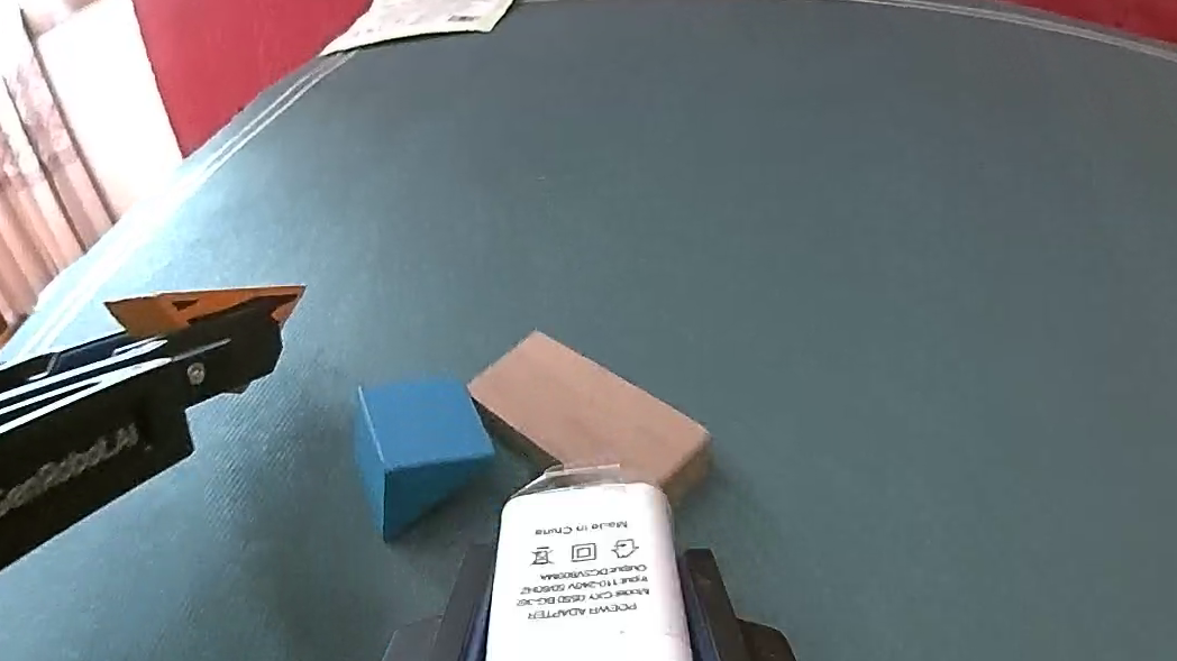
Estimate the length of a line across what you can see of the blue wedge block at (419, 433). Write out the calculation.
Physical size ≈ 3.1 cm
Edges: (405, 382), (439, 504)
Apparent size = √((439 - 405)² + (504 - 382)²) = 127 px
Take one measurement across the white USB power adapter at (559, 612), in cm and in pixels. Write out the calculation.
Physical size ≈ 2.8 cm
Edges: (490, 616), (685, 607)
Apparent size = √((685 - 490)² + (616 - 607)²) = 195 px
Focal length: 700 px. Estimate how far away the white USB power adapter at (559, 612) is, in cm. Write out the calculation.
Distance = focal length × physical size / apparent size = 700 × 2.8 / 195 = 10.1 cm
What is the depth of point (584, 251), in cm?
22.9
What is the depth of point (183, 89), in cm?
71.8
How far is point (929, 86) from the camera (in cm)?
28.3
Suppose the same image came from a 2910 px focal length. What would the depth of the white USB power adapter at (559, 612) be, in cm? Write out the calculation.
Distance = focal length × physical size / apparent size = 2910 × 2.8 / 195 = 41.8 cm
